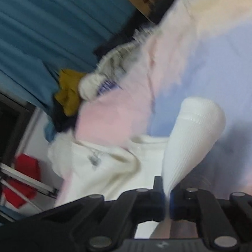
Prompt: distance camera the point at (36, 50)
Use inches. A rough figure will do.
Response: Roughly 53 in.

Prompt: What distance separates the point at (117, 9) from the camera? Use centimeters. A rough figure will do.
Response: Roughly 137 cm.

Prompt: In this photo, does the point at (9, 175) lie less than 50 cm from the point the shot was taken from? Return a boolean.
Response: False

